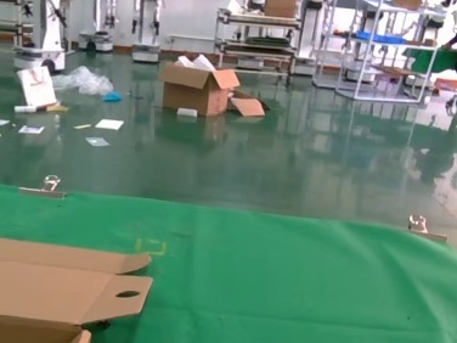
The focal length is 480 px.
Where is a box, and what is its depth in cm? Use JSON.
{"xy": [191, 88], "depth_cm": 410.4}
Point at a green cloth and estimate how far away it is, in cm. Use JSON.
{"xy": [374, 311], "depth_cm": 52.5}
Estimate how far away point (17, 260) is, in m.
0.561
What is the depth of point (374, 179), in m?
3.396
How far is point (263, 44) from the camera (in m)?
5.883
